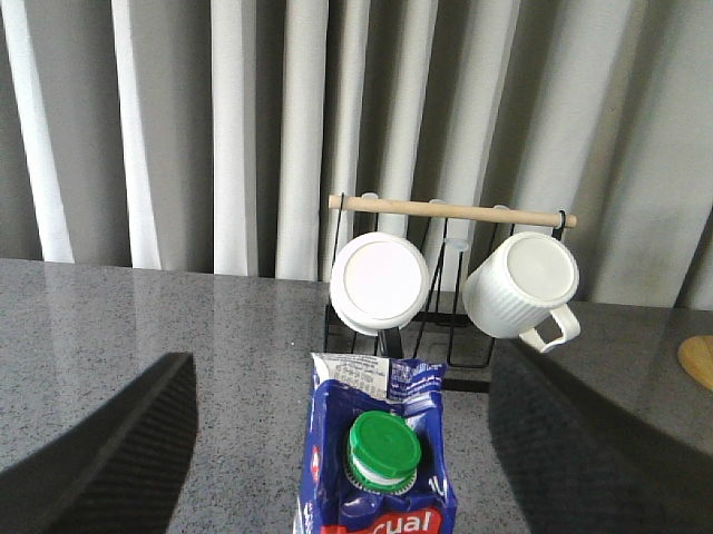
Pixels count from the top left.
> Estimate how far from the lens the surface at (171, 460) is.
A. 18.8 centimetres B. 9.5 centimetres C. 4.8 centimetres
B.
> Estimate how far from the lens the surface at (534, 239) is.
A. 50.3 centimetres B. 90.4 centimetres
A.
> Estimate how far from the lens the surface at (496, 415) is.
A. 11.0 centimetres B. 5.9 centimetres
A.
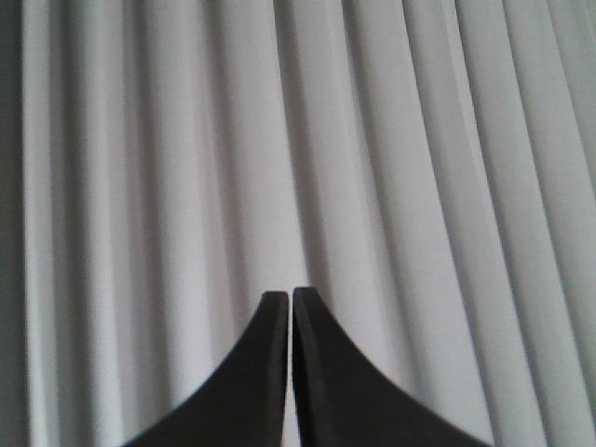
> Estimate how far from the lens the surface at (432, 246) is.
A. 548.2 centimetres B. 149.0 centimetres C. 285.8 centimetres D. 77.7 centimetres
D.
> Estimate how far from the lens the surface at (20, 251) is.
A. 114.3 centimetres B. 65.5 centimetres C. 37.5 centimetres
B.
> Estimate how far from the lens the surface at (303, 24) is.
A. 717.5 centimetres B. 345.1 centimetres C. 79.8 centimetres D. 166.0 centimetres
C.
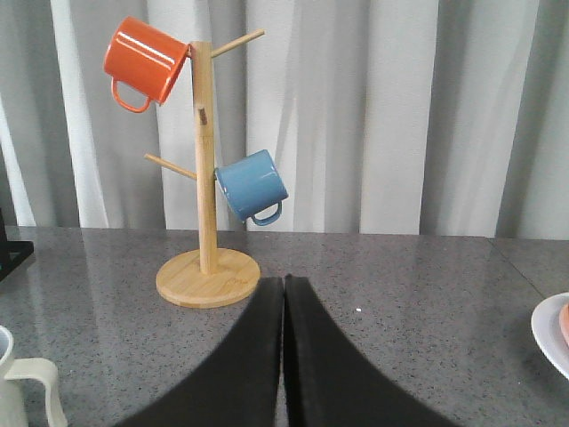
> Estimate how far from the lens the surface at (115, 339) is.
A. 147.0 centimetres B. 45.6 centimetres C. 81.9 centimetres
B.
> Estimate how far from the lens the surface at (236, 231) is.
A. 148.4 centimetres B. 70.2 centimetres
B.
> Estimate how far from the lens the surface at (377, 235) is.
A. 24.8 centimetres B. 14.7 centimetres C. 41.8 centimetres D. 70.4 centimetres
D.
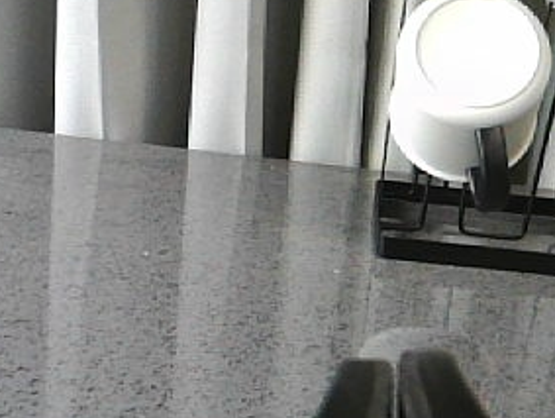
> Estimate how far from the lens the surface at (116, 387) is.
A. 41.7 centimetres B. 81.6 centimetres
A.
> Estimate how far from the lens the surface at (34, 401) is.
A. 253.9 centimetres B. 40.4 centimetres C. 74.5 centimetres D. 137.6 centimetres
B.
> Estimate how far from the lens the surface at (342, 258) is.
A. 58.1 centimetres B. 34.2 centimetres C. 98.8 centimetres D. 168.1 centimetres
A.
